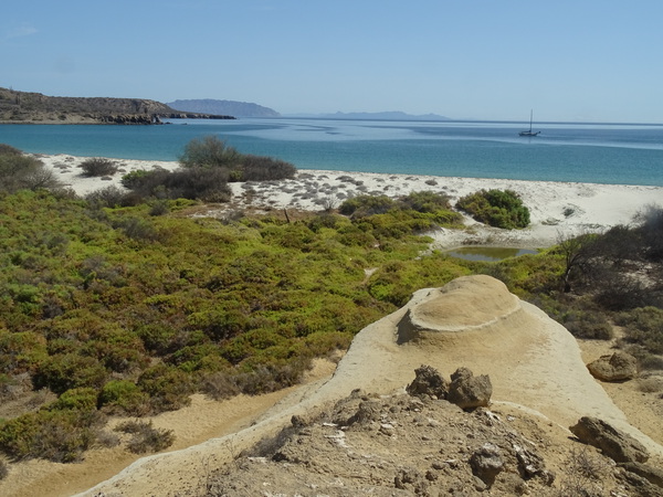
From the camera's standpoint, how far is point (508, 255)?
29.1 m

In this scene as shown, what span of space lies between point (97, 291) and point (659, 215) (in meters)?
25.2

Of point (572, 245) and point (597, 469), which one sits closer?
point (597, 469)

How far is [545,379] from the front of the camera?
11789 mm

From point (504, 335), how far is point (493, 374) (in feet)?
6.05

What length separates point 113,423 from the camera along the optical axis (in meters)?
11.3

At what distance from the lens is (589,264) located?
21125 millimetres

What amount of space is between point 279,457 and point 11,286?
13.4 m

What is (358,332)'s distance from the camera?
49.2 ft

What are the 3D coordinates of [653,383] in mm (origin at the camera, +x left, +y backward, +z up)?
(-7498, -12648, -3151)

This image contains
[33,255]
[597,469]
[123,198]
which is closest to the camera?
[597,469]

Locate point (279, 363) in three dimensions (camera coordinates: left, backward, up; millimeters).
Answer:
(1334, -13812, -2935)

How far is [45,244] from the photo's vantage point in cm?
2177

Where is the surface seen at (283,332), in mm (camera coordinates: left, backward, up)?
(1397, -15789, -2456)

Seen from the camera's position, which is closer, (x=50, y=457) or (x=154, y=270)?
(x=50, y=457)

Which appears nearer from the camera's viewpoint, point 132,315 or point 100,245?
point 132,315

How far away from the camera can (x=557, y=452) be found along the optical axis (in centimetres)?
852

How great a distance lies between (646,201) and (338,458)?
137ft

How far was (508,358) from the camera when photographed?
12680mm

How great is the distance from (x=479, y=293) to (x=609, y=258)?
10062 mm

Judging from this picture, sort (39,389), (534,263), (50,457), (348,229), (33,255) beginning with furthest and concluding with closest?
(348,229)
(534,263)
(33,255)
(39,389)
(50,457)

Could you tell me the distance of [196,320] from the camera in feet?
53.3

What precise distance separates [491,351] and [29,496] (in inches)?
382
